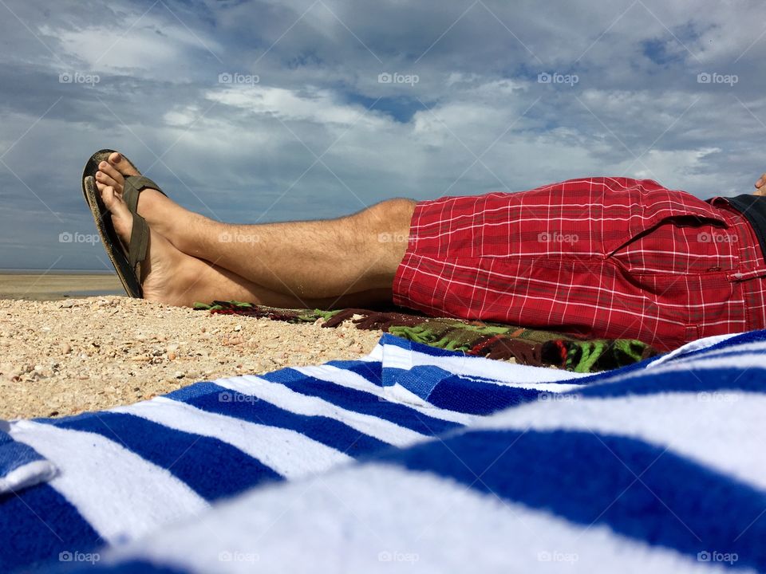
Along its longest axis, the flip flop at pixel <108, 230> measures 27 cm.
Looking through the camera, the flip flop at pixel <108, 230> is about 153 cm away.
